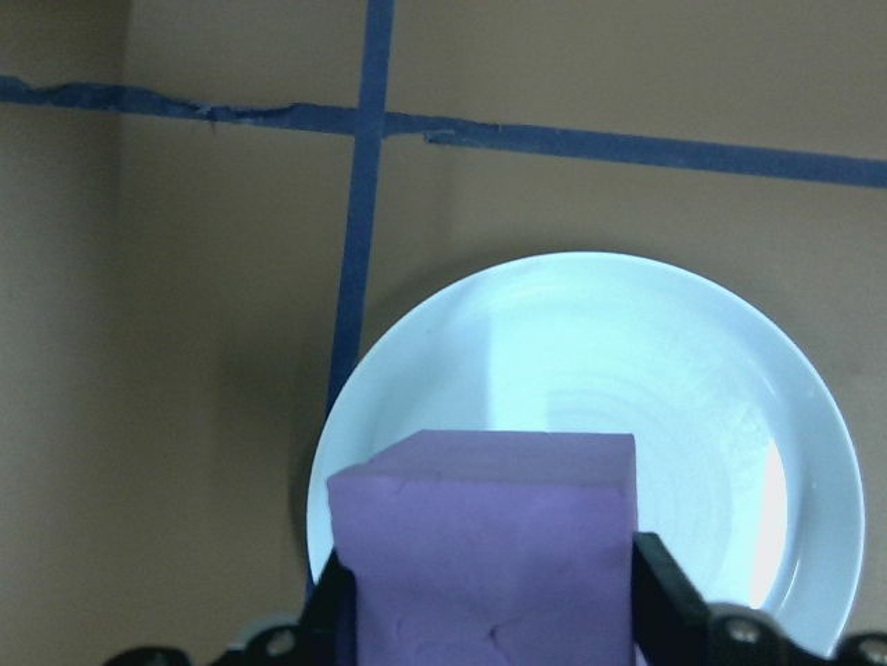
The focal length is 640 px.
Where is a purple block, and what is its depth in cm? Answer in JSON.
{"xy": [485, 541], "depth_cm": 13.4}
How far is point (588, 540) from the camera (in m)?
0.131
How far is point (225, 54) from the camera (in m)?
0.243
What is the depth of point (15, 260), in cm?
25.0
